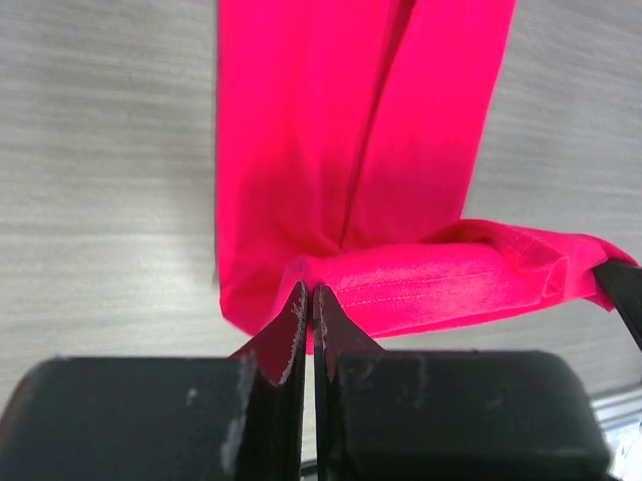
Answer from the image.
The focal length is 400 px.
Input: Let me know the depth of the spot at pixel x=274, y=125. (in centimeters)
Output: Roughly 25.9 centimeters.
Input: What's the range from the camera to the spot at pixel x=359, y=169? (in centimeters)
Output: Roughly 29.5 centimeters.
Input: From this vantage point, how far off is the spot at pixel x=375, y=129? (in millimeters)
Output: Roughly 286 millimeters.
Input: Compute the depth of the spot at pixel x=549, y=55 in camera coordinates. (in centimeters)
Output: Roughly 33.9 centimeters.
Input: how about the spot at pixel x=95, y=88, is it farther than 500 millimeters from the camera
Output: No.
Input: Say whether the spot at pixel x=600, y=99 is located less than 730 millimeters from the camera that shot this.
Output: Yes.
